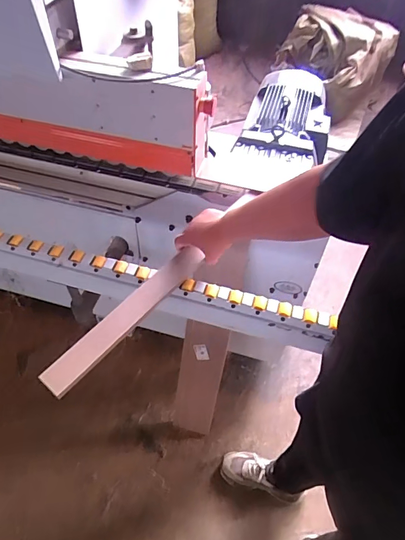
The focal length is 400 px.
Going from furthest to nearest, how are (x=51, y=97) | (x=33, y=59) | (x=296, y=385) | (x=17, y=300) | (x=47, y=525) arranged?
(x=17, y=300) → (x=296, y=385) → (x=47, y=525) → (x=51, y=97) → (x=33, y=59)

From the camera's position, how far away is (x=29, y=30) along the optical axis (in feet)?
2.54

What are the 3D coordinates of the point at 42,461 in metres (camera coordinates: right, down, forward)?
(-0.570, 0.685, 1.415)

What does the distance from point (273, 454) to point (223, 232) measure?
3.475 feet

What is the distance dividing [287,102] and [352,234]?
3.121 ft

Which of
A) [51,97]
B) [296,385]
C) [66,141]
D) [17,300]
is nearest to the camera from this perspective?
[51,97]

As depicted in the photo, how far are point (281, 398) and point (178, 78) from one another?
122.5cm

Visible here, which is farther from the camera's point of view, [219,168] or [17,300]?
[17,300]

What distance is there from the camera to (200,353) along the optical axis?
128.2 cm

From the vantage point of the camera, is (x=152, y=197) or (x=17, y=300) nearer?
(x=152, y=197)

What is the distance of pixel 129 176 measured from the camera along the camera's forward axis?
1051 mm

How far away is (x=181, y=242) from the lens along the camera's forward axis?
32.76 inches

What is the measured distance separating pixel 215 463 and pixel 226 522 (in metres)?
0.18

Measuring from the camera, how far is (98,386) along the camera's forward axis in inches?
63.13

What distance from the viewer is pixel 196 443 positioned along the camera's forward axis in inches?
57.89

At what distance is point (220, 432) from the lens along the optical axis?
149.7 cm

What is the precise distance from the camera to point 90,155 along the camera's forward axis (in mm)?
1042

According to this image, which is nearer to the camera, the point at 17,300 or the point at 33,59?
the point at 33,59

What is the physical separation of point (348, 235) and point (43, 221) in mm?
1081

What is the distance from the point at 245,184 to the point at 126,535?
45.94 inches

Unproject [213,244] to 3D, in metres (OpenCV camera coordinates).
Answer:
(0.021, -0.050, 0.775)

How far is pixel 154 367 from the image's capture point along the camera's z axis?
5.498 ft

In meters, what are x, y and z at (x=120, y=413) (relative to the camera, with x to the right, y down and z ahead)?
(-0.332, 0.583, 1.610)
